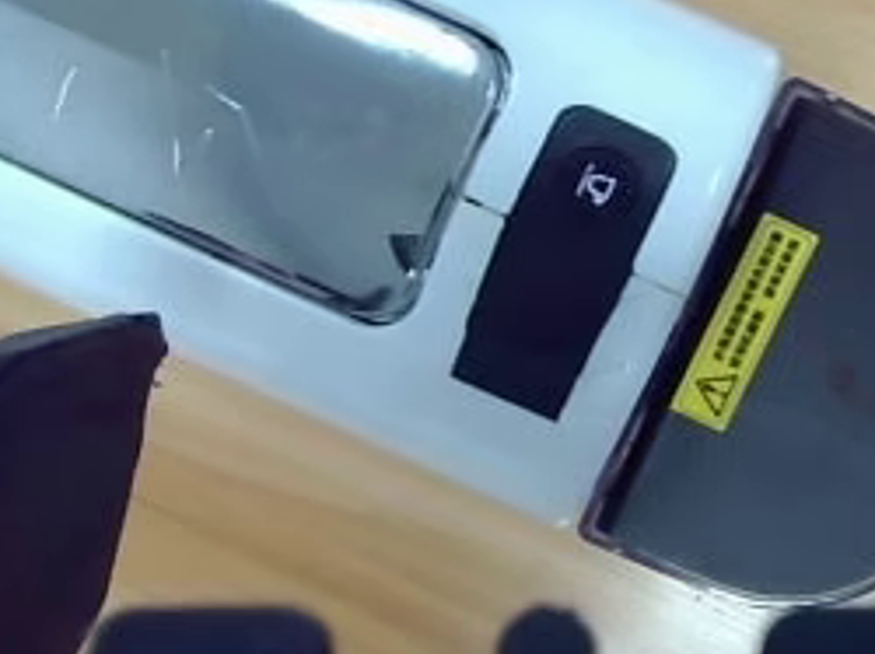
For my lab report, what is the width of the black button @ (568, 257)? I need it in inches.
0.8
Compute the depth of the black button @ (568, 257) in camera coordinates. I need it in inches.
6.4
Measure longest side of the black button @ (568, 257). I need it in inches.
1.9
